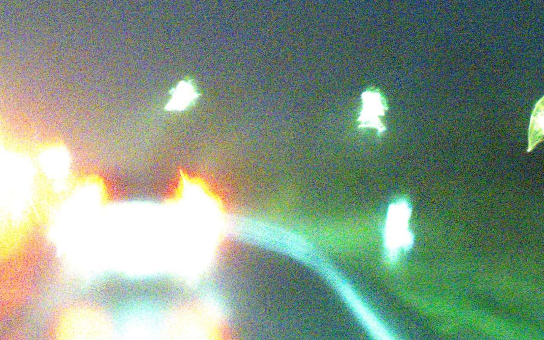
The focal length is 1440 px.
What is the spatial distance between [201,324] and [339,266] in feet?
20.2

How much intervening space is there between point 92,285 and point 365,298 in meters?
3.22

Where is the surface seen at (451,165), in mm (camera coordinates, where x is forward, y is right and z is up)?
(36277, 4477, 110)

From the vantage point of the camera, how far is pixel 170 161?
15827mm

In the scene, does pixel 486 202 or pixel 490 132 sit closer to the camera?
pixel 486 202

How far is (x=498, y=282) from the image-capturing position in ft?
66.0

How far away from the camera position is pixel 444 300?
16.2m

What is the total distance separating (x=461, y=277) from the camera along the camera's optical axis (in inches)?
819

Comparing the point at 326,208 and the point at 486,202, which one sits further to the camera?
the point at 326,208

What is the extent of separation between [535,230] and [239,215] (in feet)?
42.0

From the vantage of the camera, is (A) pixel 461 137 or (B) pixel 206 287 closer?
(B) pixel 206 287

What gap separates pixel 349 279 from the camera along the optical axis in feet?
62.2

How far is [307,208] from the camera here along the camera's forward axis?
4773cm

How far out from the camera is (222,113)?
5958 centimetres

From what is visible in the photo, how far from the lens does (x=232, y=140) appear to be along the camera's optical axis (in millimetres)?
58625

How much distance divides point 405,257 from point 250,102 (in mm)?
37787

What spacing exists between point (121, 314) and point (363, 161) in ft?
96.4

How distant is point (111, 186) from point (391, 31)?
92.4 feet

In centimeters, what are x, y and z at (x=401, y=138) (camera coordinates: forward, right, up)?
(4302, 384, 92)

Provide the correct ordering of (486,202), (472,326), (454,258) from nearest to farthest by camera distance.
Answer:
1. (472,326)
2. (454,258)
3. (486,202)

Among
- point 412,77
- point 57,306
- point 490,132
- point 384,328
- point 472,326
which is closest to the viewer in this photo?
point 384,328

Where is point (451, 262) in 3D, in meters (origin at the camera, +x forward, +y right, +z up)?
(22.88, 2.83, -1.45)

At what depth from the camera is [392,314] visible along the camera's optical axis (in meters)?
14.1
